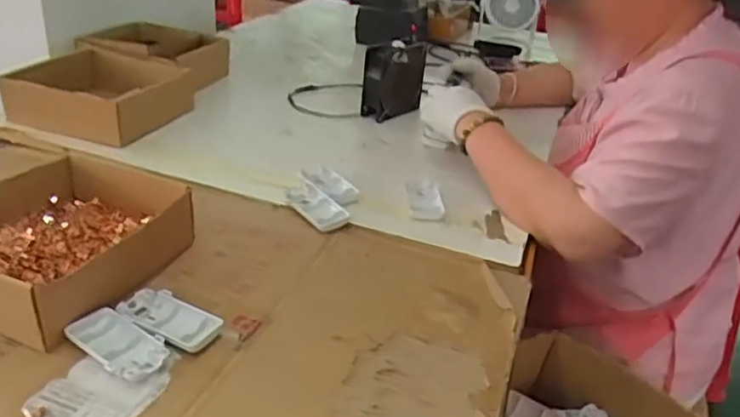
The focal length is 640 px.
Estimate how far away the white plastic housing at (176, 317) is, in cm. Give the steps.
Opposite edges: (130, 297), (213, 340)
True size ≈ 8.6 cm
Size in pixels = sqrt((213 - 130)^2 + (340 - 297)^2) = 93 px
Distance = focal length * true size / size in pixels = 640 * 8.6 / 93 = 59.2 cm
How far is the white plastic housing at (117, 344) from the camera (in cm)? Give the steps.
Opposite edges: (77, 320), (159, 369)
True size ≈ 8.4 cm
Size in pixels = sqrt((159 - 77)^2 + (369 - 320)^2) = 96 px
Distance = focal length * true size / size in pixels = 640 * 8.4 / 96 = 56.0 cm
